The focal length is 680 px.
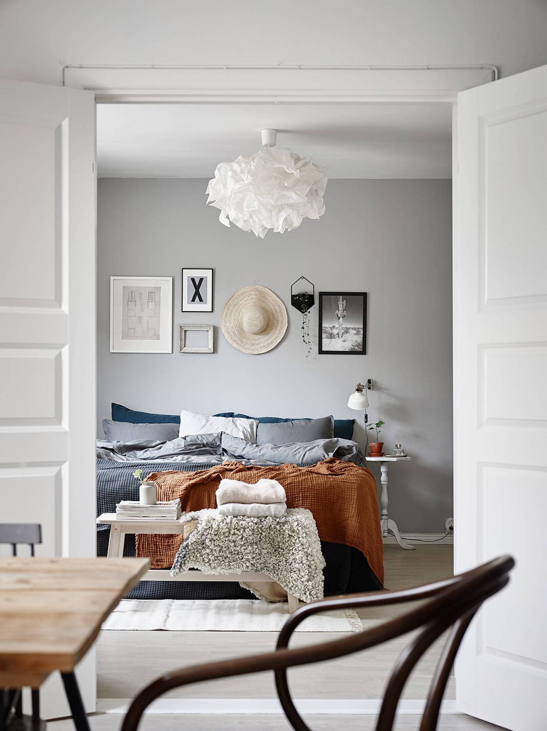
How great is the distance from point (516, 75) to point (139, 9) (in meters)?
1.38

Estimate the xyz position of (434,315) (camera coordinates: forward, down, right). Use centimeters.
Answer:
(573, -43, 137)

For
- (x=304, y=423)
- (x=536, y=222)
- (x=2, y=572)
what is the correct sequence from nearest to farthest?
(x=2, y=572)
(x=536, y=222)
(x=304, y=423)

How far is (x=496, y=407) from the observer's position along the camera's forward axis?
237 cm

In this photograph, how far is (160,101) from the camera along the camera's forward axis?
8.34ft

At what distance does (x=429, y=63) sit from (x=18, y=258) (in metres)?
1.66

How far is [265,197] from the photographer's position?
3615 mm

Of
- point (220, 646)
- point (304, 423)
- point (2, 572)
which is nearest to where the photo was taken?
point (2, 572)

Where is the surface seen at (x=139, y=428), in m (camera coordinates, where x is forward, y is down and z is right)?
(5.41, 0.50, -1.08)

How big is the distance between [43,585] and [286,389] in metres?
4.57

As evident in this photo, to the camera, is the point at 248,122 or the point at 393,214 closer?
the point at 248,122

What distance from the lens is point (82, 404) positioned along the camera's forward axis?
7.95 feet

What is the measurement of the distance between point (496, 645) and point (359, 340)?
3.62 m

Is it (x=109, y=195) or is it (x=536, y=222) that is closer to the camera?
(x=536, y=222)

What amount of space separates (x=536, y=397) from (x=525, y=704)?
1023 millimetres

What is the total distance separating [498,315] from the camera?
2371mm

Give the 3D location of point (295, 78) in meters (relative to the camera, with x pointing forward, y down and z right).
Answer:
(2.52, -1.07, 0.08)

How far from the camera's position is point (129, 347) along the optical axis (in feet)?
19.1

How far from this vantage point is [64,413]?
7.89 ft

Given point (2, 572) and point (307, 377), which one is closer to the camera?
point (2, 572)

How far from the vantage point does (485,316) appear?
2.40 meters

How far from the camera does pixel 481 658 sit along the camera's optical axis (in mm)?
2355

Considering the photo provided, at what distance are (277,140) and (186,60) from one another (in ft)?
8.26
